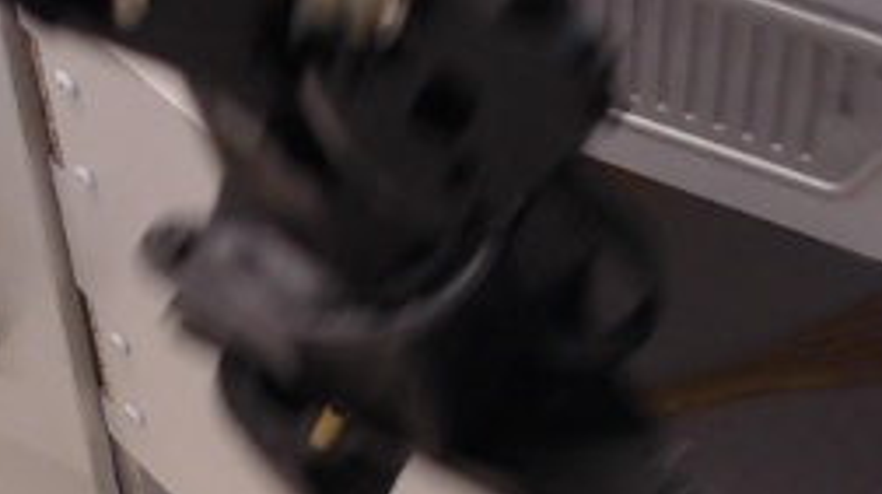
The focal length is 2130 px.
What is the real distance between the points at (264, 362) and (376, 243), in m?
0.084
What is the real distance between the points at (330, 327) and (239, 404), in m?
0.071
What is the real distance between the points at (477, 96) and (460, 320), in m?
0.056
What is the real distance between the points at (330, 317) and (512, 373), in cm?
5.1
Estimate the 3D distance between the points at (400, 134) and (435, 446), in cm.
8.4
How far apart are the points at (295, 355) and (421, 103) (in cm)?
7.3
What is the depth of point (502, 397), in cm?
32.7
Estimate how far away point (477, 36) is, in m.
0.247
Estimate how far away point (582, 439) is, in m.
0.320
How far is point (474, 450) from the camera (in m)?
0.323
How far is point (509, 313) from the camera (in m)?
0.318
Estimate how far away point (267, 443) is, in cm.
36.1
